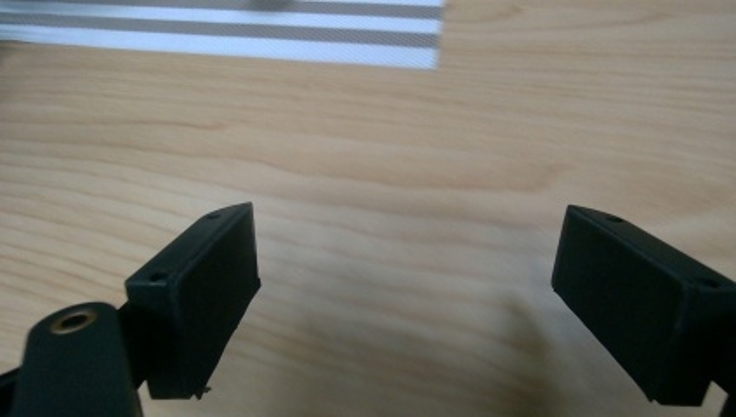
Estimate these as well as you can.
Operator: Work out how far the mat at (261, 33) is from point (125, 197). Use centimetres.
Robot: 10.4
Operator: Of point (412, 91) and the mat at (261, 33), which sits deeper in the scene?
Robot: mat at (261, 33)
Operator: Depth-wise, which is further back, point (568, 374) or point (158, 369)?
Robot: point (568, 374)
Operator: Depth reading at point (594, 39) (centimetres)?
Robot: 16.8
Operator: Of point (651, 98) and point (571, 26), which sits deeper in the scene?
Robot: point (571, 26)
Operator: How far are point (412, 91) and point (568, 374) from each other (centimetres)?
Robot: 11.7
